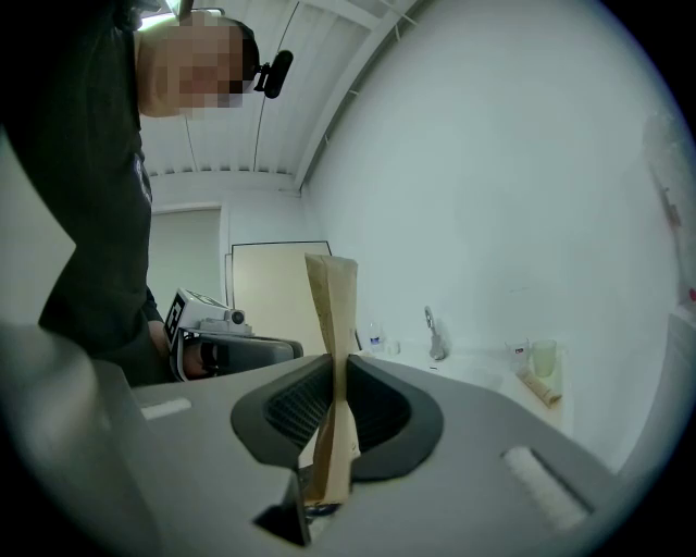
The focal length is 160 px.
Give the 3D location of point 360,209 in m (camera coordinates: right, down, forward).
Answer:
(0.104, -0.495, 1.162)

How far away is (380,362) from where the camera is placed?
3.64 inches

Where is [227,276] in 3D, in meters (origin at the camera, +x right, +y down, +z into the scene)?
(-1.176, 0.005, 1.427)

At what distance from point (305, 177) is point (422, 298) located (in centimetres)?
214.3

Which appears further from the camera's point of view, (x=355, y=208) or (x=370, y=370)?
(x=355, y=208)

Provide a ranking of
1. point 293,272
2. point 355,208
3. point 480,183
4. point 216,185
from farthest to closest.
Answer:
point 216,185
point 293,272
point 355,208
point 480,183

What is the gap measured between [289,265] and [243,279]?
1.339 feet

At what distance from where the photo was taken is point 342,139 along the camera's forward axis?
127.8 centimetres

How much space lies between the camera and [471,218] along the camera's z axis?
56.3cm

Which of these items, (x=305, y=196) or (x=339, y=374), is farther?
(x=305, y=196)

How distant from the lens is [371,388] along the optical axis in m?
0.08

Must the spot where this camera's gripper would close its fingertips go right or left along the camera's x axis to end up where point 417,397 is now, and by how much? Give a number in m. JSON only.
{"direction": "right", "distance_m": 0.036}

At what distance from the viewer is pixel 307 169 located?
71.82 inches

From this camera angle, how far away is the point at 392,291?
3.221ft

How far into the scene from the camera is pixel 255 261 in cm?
129.2

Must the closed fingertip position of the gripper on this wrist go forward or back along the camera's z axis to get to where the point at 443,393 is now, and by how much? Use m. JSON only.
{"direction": "back", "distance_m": 0.051}

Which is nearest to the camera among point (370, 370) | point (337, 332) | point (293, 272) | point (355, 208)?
point (370, 370)

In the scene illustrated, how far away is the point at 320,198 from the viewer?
1.73 m

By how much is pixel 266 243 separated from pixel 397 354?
1382mm

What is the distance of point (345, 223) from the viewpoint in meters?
1.36

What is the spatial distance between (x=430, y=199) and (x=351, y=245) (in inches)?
28.12

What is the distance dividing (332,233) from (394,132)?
995 millimetres

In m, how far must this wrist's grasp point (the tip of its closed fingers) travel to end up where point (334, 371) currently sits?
0.01

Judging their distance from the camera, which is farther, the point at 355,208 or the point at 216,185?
the point at 216,185

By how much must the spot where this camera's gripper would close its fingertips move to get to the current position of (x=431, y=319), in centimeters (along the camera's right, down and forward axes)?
(34.1, 11.7, 48.8)

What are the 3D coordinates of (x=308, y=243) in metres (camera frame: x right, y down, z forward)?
(-0.378, -0.329, 1.589)
